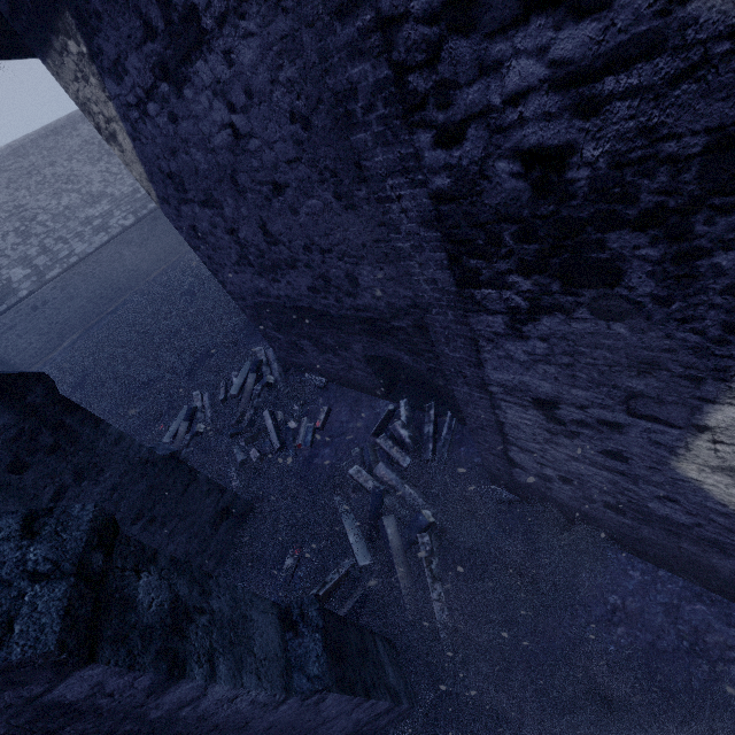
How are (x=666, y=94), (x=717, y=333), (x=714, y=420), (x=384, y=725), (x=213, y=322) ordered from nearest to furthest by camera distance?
(x=666, y=94) → (x=717, y=333) → (x=714, y=420) → (x=384, y=725) → (x=213, y=322)

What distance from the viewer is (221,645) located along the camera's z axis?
2.17 meters

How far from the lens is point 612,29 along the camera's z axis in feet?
4.20

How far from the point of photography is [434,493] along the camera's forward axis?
525 cm

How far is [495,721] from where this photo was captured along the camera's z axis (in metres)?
3.46

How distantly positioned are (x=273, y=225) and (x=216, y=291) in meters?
11.4

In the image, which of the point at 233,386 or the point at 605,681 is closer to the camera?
the point at 605,681

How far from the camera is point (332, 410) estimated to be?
7.78 metres

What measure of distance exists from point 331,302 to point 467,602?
4.28 metres

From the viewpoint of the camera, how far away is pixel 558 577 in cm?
401

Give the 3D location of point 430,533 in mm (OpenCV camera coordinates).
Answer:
(794, 2106, 4664)

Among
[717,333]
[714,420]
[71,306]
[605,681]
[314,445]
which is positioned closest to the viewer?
[717,333]

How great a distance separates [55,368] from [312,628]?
19.9m

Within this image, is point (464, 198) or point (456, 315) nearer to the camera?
point (464, 198)

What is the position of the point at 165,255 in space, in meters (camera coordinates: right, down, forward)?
(-13.13, -7.29, 23.94)

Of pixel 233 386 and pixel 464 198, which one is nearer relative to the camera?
pixel 464 198

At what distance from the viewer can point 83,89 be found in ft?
17.1

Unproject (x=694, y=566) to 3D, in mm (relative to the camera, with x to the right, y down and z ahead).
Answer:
(3124, 1905, 3514)

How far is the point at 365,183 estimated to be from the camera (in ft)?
11.2

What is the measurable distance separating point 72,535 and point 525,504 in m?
4.45

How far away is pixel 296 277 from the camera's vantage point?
555 centimetres

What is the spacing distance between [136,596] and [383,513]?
372cm

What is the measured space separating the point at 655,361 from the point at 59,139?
3334cm
